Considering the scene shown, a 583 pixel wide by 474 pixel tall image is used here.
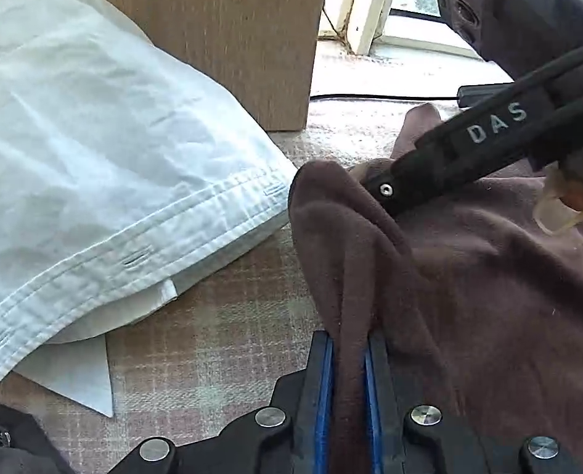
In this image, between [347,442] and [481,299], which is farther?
[481,299]

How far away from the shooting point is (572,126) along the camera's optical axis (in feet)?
0.31

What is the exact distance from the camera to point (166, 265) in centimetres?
14.0

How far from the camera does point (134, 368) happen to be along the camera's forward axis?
0.15 m

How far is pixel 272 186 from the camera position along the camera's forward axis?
17.2cm

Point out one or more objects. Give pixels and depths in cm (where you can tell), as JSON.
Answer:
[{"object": "white shirt", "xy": [45, 144]}, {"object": "brown fleece garment", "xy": [540, 317], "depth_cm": 15.7}]

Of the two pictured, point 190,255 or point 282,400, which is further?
point 190,255

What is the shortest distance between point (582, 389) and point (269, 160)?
0.20 meters

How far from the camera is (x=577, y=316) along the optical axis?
0.517 ft

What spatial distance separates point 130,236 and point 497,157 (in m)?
0.14

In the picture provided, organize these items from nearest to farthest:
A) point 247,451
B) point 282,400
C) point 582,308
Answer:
point 247,451 < point 282,400 < point 582,308

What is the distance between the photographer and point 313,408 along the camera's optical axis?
87 millimetres

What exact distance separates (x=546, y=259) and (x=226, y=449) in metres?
0.18

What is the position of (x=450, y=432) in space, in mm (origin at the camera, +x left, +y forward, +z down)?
(-33, 69, 43)

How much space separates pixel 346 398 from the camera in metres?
0.11

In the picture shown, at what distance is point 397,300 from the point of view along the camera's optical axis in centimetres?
13.3

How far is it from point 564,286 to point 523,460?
0.480 ft

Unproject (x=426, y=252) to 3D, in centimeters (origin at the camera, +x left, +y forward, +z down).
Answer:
(-6.3, 16.9, 0.7)
